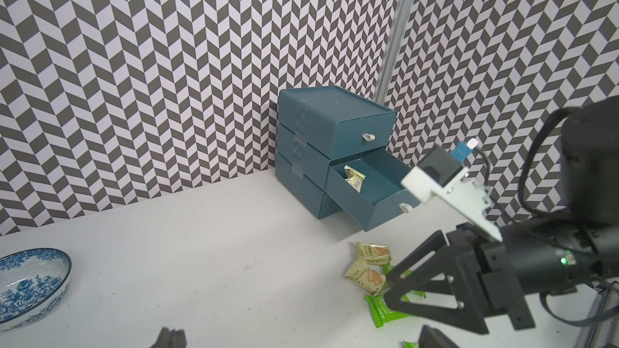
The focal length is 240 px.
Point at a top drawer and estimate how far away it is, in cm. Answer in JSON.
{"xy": [338, 121], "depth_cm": 46.6}
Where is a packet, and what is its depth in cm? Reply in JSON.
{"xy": [375, 252], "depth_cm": 51.0}
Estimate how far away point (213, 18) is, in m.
0.495
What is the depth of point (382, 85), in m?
0.882
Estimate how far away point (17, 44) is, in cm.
36.4
